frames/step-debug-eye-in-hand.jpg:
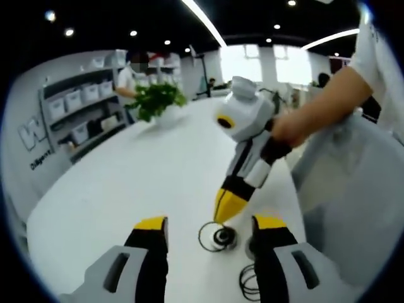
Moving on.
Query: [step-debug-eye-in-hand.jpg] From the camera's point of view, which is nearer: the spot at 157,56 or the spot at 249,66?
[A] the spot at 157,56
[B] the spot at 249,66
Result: A
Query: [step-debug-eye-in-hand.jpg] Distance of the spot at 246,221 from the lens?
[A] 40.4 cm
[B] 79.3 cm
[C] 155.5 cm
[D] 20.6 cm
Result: D
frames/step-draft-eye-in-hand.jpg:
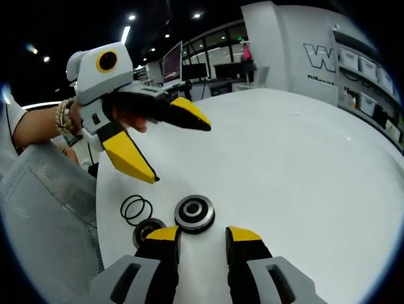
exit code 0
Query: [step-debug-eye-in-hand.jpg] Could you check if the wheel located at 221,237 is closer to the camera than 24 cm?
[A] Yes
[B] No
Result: A
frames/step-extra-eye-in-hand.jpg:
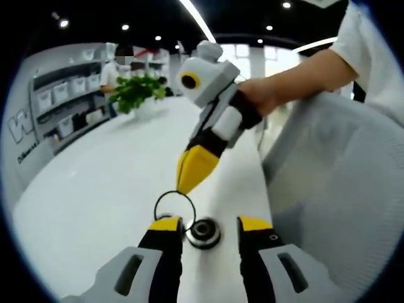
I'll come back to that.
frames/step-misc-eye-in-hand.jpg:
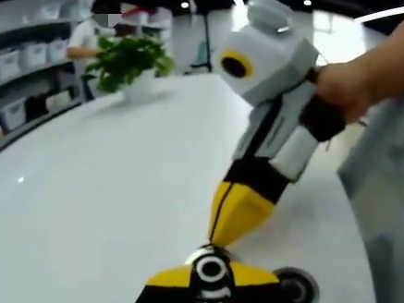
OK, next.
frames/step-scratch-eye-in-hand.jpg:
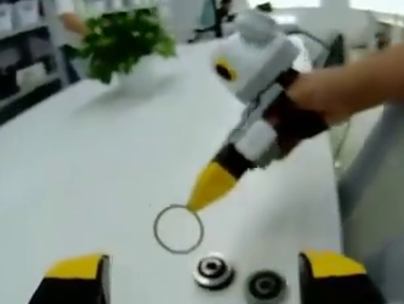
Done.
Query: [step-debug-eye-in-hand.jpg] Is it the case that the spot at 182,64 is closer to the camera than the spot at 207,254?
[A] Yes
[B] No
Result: B
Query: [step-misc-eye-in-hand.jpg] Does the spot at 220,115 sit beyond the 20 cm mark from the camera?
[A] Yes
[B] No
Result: A
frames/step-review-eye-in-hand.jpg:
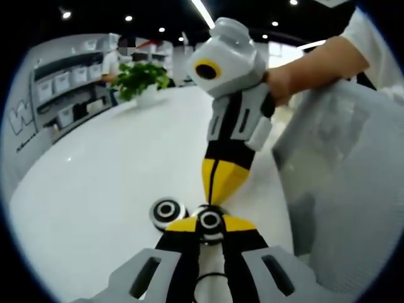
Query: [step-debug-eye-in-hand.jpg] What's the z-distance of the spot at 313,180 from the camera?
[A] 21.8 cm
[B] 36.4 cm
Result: A
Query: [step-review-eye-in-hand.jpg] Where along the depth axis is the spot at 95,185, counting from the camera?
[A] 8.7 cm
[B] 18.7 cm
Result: B
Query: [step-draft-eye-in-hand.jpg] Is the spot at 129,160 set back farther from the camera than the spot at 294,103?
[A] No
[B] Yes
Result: A
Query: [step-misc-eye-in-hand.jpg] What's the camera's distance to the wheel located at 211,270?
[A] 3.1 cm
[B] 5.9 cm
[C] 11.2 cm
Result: C
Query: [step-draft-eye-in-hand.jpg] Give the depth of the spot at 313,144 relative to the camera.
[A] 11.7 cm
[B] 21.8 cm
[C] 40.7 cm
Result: B
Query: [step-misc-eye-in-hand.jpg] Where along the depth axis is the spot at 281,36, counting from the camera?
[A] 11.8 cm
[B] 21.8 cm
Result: A
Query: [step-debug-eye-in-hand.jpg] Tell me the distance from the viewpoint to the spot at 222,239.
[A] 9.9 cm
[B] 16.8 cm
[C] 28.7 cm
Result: B
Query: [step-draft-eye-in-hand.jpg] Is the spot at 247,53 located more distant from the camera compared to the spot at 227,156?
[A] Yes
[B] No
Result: A
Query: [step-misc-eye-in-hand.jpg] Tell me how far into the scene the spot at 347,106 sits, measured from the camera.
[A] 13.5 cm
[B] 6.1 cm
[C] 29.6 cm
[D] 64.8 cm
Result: A
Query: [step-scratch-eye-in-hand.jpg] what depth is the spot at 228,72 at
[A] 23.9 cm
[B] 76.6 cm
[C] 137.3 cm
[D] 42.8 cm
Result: A
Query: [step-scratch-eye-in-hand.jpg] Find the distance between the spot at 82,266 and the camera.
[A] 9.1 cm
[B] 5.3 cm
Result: A
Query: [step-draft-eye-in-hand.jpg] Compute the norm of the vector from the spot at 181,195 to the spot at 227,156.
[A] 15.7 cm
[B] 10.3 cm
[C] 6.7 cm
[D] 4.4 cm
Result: B
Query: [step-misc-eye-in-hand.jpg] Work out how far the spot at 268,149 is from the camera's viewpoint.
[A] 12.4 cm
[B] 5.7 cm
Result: A
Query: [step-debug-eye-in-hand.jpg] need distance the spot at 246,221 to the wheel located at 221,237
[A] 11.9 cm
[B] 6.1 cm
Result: B
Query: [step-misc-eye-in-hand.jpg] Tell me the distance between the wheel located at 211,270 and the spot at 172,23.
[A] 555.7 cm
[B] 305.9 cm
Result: A
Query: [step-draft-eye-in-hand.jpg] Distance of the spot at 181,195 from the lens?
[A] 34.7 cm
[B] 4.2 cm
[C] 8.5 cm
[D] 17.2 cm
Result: D
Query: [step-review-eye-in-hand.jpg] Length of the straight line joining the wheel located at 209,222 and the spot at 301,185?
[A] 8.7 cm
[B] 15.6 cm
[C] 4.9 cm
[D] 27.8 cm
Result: B
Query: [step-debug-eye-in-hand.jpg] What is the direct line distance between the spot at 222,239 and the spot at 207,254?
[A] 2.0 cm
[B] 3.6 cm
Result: B
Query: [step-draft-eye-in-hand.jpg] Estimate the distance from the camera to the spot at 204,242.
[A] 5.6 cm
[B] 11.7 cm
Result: B
